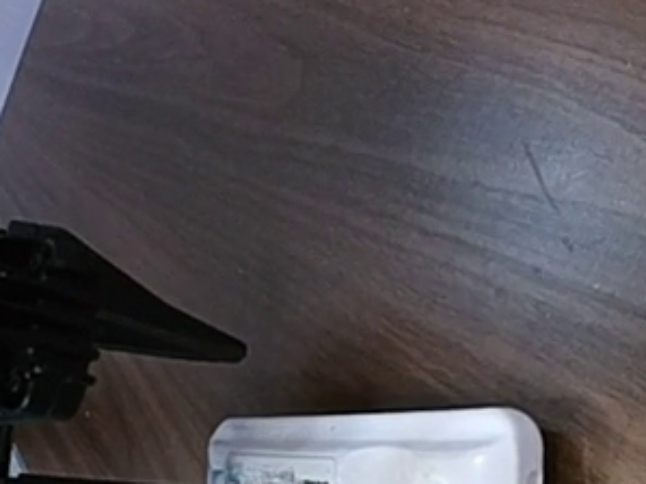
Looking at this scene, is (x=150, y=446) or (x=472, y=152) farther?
(x=150, y=446)

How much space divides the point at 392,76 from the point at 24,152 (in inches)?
15.37

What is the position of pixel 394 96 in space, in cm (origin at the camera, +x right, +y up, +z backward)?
(2.5, 5.0, -24.9)

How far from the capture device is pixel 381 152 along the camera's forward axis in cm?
24.8

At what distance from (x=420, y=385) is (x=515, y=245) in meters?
0.05

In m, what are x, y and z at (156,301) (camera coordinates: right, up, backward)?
(-0.052, -0.018, -0.223)

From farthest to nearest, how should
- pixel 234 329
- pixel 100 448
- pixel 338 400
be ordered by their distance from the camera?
pixel 100 448 → pixel 234 329 → pixel 338 400

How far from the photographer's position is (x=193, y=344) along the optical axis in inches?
9.12

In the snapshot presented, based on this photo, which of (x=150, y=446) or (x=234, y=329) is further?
(x=150, y=446)

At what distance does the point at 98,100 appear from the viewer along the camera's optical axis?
448 millimetres

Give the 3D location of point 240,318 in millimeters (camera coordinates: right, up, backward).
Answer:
(-32, -30, -285)

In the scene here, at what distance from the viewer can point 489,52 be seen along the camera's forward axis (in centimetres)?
22.3

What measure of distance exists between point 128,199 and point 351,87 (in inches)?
6.49

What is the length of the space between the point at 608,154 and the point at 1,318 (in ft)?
0.50

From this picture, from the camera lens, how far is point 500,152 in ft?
0.69

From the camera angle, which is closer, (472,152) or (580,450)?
(580,450)

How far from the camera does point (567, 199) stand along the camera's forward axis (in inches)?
7.53

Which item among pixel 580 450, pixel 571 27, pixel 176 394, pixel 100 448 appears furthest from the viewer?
pixel 100 448

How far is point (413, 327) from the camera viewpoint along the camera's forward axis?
0.22 metres

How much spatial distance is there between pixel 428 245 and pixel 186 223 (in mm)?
143

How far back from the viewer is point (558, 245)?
19.0 centimetres

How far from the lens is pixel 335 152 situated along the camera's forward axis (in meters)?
0.27

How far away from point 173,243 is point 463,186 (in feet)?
0.53
